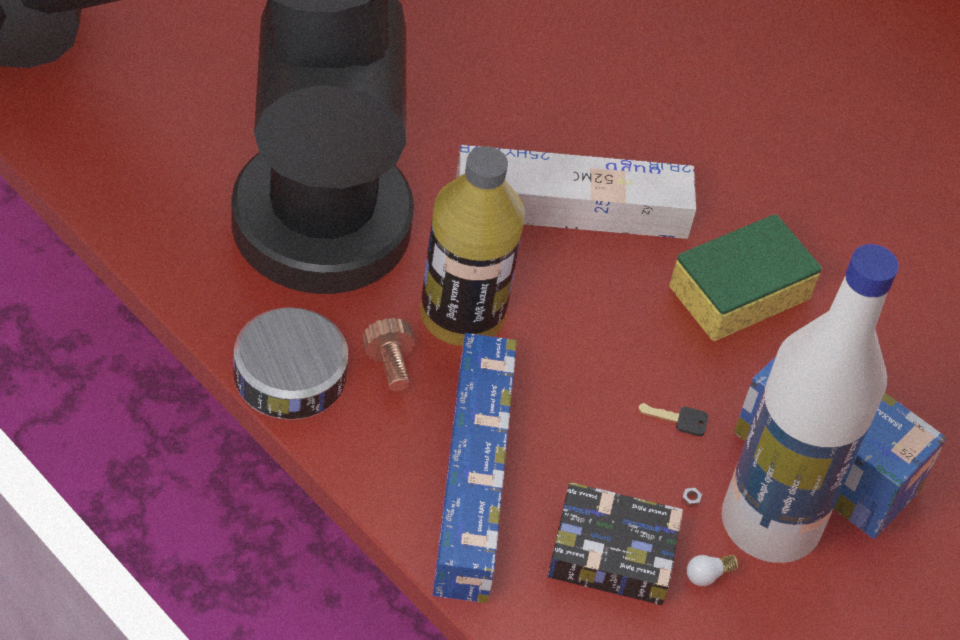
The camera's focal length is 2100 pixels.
Input: how far apart the bulb at (x=709, y=568) and the bottle at (x=812, y=419)
Answer in centimetres.
Output: About 16 centimetres
Input: What depth would a depth sensor at the camera report for the bulb at (x=709, y=568)? Answer in centimetres.
Output: About 150 centimetres
Input: Depth to the bolt at (x=390, y=348), please. Answer in centimetres.
Output: About 159 centimetres
Input: Would you say the nut at (x=691, y=493) sits under 100 centimetres away from the camera? True or false?
Output: False
Input: Please determine how far apart the nut at (x=691, y=493) and point (x=253, y=217) are. Answer in centimetres.
Output: About 40 centimetres
Input: What's the range from the camera to the bottle at (x=812, y=419)? Answer in centimetres.
Output: About 140 centimetres
Input: What distance separates point (x=688, y=503) from the bolt at (x=390, y=348)? Answer in centimetres.
Output: About 25 centimetres
